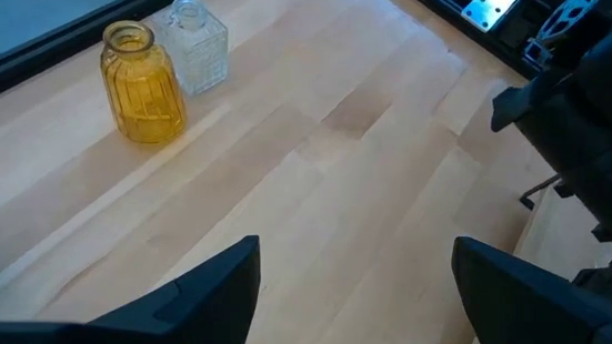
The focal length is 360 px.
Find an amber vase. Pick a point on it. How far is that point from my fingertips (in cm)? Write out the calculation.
Where the fingertips would meet: pixel (356, 250), depth ≈ 11.0 cm
Amber vase: pixel (136, 62), depth ≈ 28.5 cm
Forward = object depth - fingertip depth = 28.5 - 11.0 = 17.5 cm
Right of the fingertips ≈ -15.9 cm
Down from the fingertips ≈ -11.9 cm
Straight-line distance = sqrt(forward^2 + right^2 + down^2) = sqrt(17.5^2 + (-15.9)^2 + (-11.9)^2) = 26.5 cm
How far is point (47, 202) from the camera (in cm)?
31.3
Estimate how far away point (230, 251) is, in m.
0.092
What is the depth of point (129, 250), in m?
0.313
